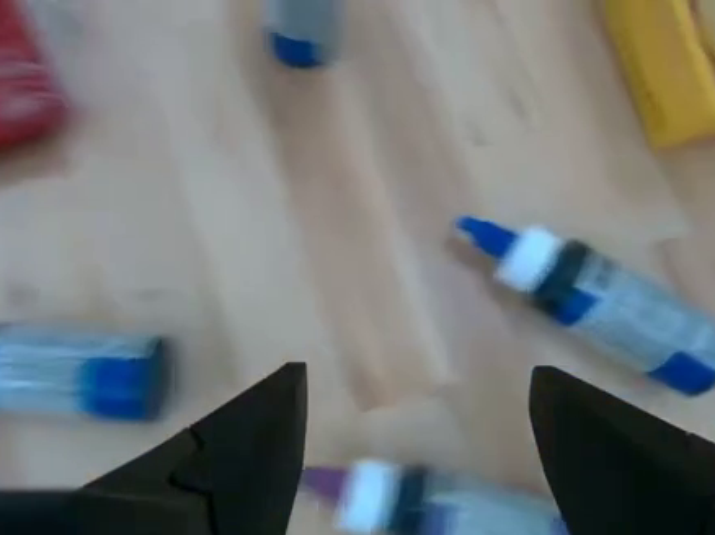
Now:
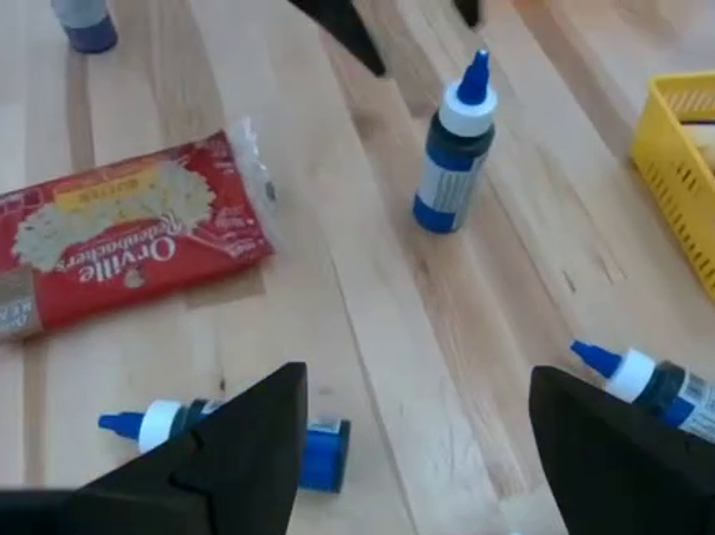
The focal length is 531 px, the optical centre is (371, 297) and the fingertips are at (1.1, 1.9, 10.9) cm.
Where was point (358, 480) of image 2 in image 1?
[189, 399]
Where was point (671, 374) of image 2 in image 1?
[573, 257]
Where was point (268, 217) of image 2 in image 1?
[67, 57]
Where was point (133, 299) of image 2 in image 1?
out of view
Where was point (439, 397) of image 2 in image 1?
[297, 290]
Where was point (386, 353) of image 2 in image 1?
[227, 240]
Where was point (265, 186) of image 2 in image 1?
[58, 10]
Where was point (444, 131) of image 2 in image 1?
out of view
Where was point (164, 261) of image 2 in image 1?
out of view
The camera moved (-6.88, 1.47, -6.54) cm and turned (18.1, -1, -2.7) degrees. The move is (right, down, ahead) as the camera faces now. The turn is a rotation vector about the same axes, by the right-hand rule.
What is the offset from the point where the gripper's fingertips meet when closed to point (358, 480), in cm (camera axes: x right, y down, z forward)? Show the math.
Match in image 1: (189, 399)
Lens distortion: small
With the camera's turn undone = (189, 399) rotated by (-18.1, 1, 2.7) degrees = (169, 579)
Parallax in x = 169 - 358 = -189 px
Pixels from centre = 169 - 371 = -202 px
Depth = (focal length * move right - pixels from centre * move ahead) / parallax = (531 * (-6.88) - (-202) * (-6.54)) / (-189) = (-3653.28 - 1321.08) / (-189) = -4974.36 / (-189) = 26.3 cm
Right of the camera = (x - centre x) * depth / focal length = (358 - 371) * 26.3 / 531 = -0.6 cm
Down from the camera = (y - centre y) * depth / focal length = (480 - 297) * 26.3 / 531 = 9.1 cm
From the fingertips = (right, down, depth) - fingertips = (-0.6, 9.1, 26.3) - (1.1, 1.9, 10.9) = (-1.7, 7.2, 15.4) cm
Between the fingers? no
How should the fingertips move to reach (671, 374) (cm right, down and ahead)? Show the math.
Match in image 1: (573, 257)
Lens distortion: small
With the camera's turn undone = (573, 257) rotated by (-18.1, 1, 2.7) degrees = (588, 438)
Parallax in x = 588 - 671 = -83 px
Pixels from centre = 588 - 371 = 217 px
Depth = (focal length * move right - pixels from centre * move ahead) / parallax = (531 * (-6.88) - 217 * (-6.54)) / (-83) = (-3653.28 - (-1419.18)) / (-83) = -2234.1 / (-83) = 26.9 cm
Right of the camera: about 15.4 cm
Down from the camera: about 3.9 cm
From the fingertips = (right, down, depth) - fingertips = (15.4, 3.9, 26.9) - (1.1, 1.9, 10.9) = (14.3, 2.0, 16.0) cm
Between the fingers? no
